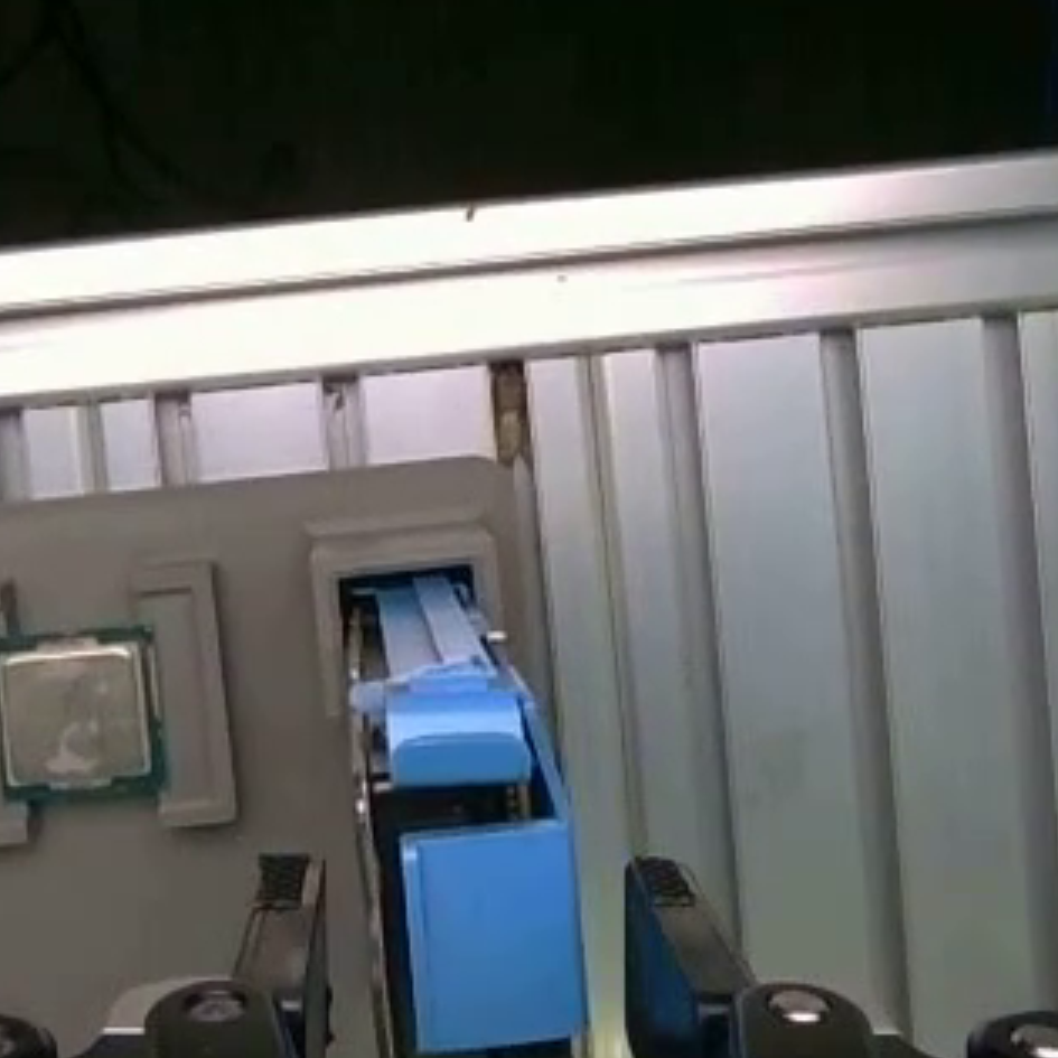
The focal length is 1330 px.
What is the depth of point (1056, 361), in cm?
32.0
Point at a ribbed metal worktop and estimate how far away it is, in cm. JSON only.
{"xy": [945, 589], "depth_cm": 32.1}
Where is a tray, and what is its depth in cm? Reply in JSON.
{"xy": [243, 522], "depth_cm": 30.9}
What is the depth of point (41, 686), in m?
0.30
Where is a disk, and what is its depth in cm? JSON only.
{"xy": [458, 737], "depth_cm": 16.5}
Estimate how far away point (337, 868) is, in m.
0.31
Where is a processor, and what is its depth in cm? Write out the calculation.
Position in the image: (75, 717)
Edges: (70, 635), (83, 795)
Span in the image = √((83 − 70)² + (795 − 635)²) = 161 px
True span ≈ 3.6 cm
Depth = focal length × true span ÷ span in the image = 1330 × 3.6 ÷ 161 = 29.7 cm
